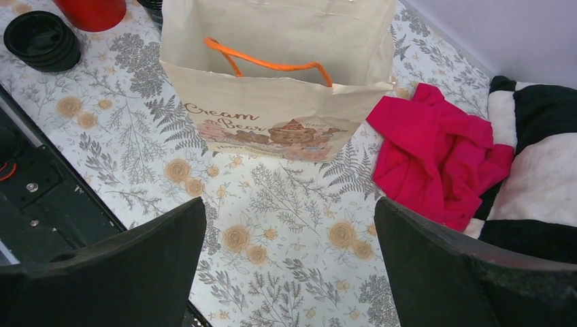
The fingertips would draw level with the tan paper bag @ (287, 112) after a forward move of sixteen centimetres.
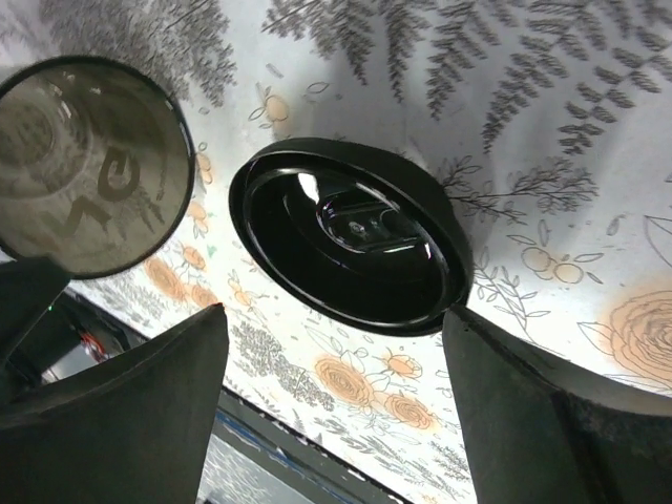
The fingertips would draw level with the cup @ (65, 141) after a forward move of seven centimetres.
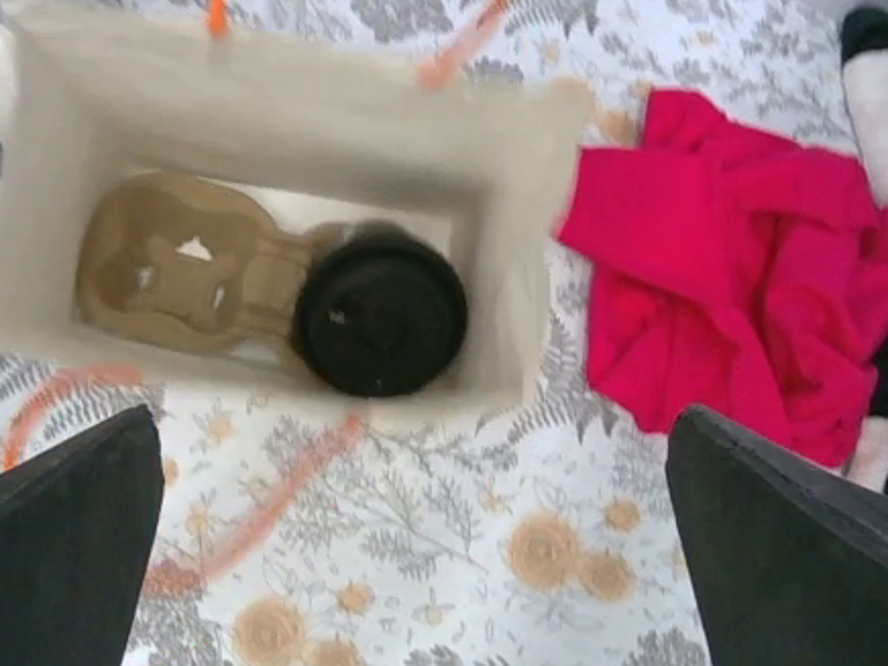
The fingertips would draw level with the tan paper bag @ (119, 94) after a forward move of twenty-three centimetres.
